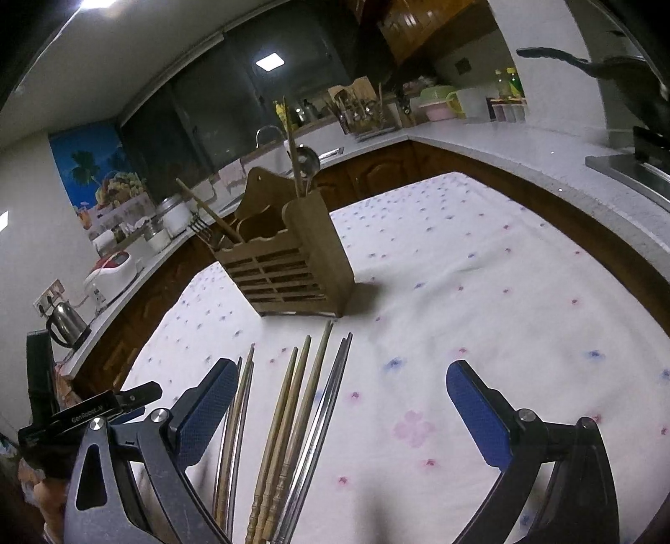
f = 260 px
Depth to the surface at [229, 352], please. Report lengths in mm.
325 millimeters.
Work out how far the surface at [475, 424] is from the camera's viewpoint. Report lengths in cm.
7.7 centimeters.
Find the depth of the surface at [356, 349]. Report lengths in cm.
24.5 centimeters.
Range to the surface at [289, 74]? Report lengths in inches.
56.0 inches.
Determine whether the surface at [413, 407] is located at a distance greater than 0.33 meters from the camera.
No.
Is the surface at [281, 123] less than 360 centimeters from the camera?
Yes.
